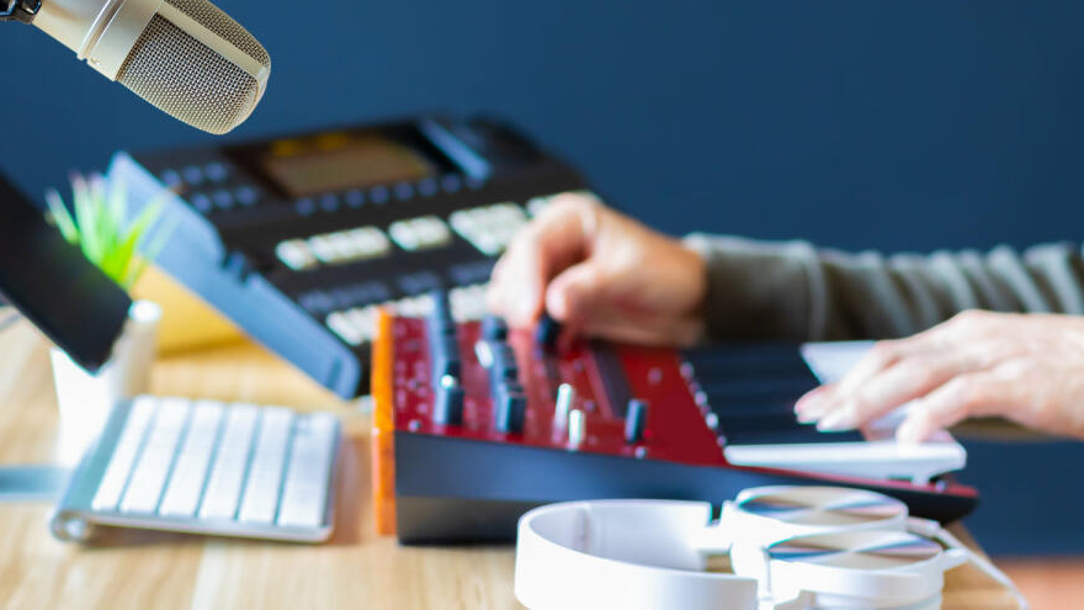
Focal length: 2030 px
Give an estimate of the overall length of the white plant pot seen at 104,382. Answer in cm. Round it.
10

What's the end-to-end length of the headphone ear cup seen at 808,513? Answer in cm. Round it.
8

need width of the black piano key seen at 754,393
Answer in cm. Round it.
1

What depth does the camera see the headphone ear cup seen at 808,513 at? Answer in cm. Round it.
88

